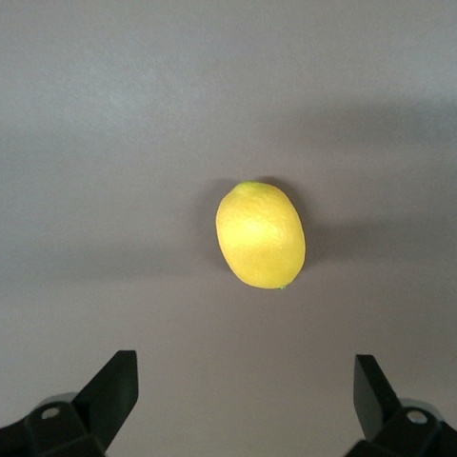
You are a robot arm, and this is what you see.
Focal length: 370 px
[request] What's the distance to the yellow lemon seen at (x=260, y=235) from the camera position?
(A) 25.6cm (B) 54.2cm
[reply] A
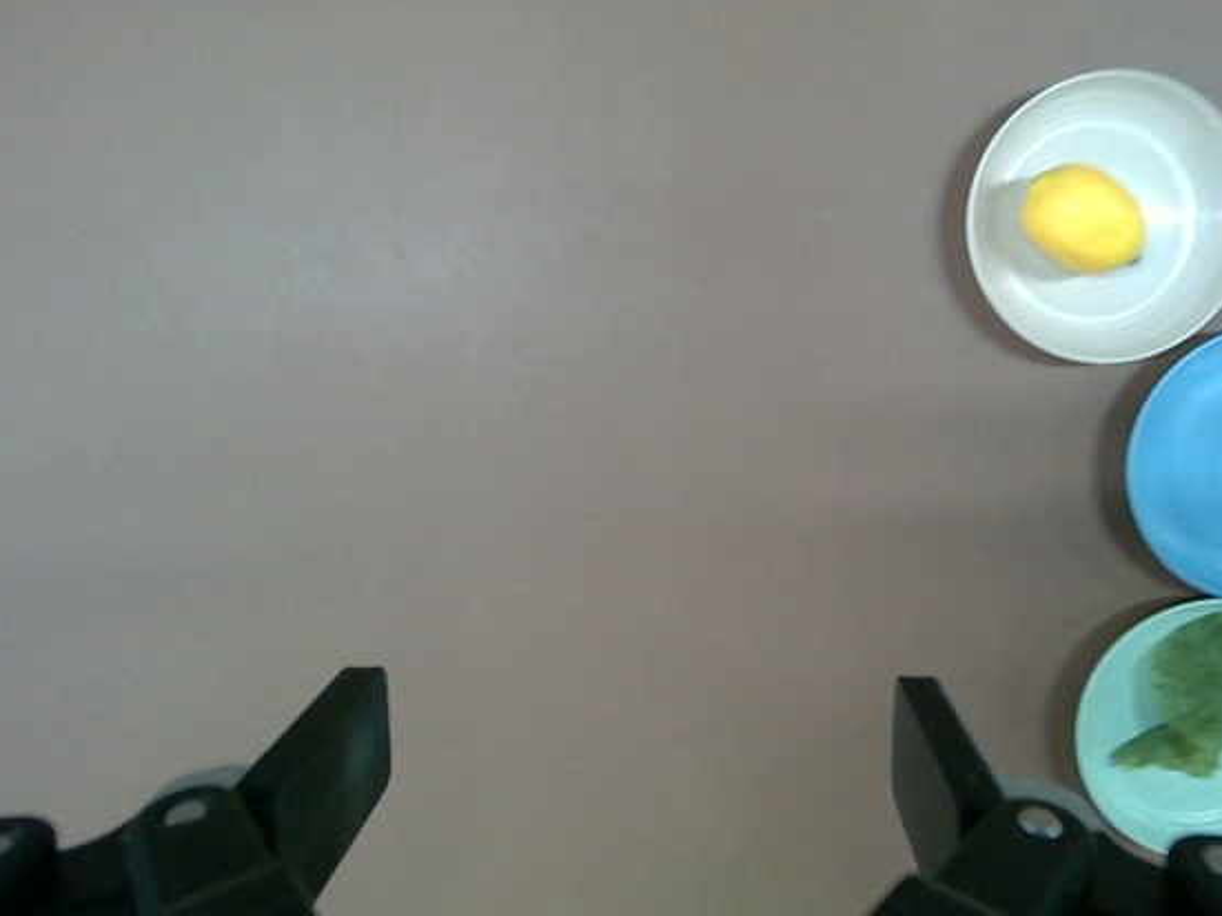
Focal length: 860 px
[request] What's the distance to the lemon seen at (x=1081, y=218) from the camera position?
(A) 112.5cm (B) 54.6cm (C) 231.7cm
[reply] B
